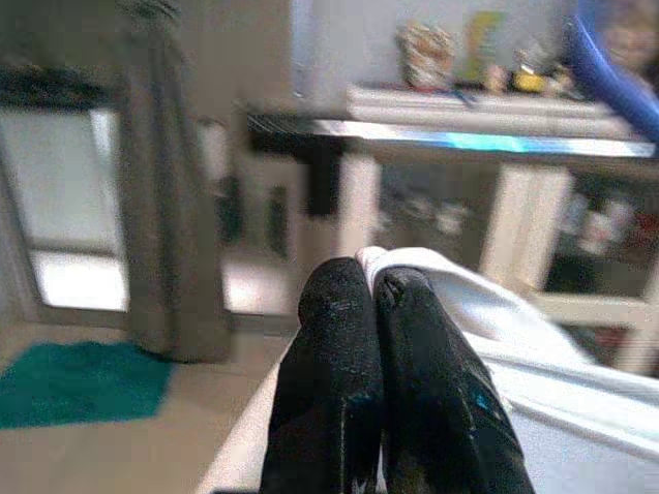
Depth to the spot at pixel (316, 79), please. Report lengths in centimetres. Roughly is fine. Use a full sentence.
The spot at pixel (316, 79) lies at roughly 100 cm from the camera.
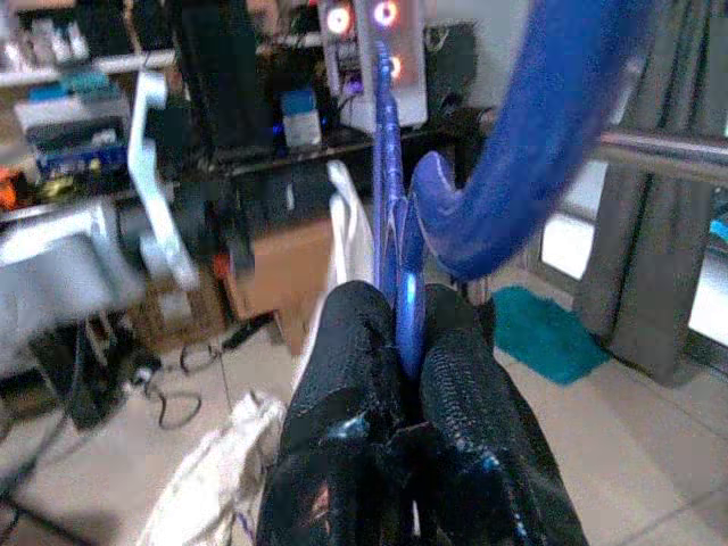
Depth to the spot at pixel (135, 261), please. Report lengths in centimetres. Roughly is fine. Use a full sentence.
The spot at pixel (135, 261) lies at roughly 26 cm from the camera.
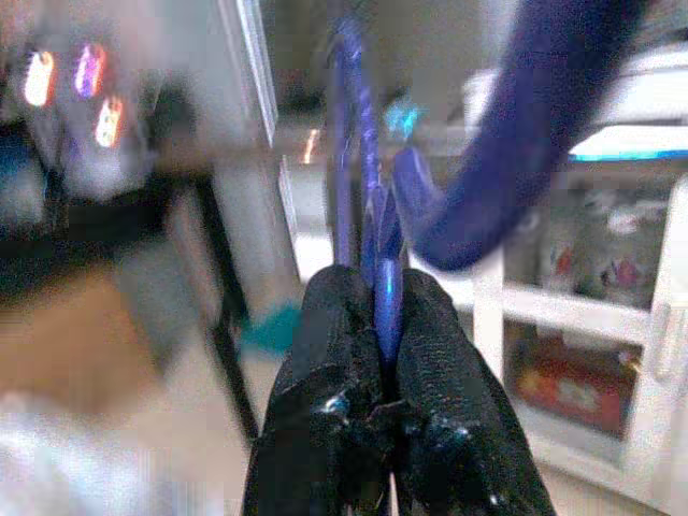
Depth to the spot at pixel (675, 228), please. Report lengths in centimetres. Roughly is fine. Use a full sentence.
The spot at pixel (675, 228) lies at roughly 60 cm from the camera.
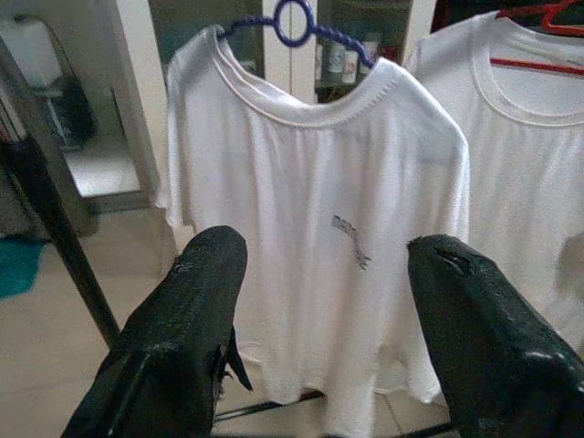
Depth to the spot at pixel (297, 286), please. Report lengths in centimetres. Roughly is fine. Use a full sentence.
The spot at pixel (297, 286) lies at roughly 49 cm from the camera.
